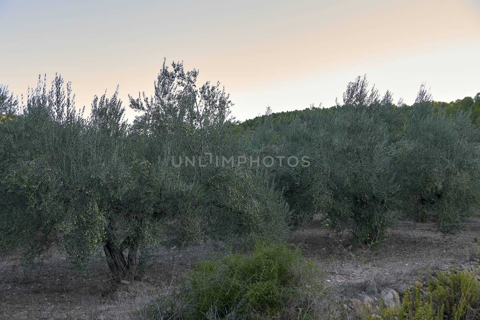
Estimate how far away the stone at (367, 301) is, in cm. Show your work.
Edges: (359, 295), (374, 304)
True size ≈ 34.6 cm
Apparent size = sqrt((374 - 359)^2 + (304 - 295)^2) = 17 px
Focal length ≈ 300 px
Distance = focal length * true size / apparent size = 300 * 34.6 / 17 = 610.6 cm
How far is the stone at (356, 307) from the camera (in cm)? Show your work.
Edges: (356, 299), (356, 313)
True size ≈ 27.9 cm
Apparent size = 313 - 299 = 14 px
Distance = focal length * true size / apparent size = 300 * 27.9 / 14 = 597.9 cm
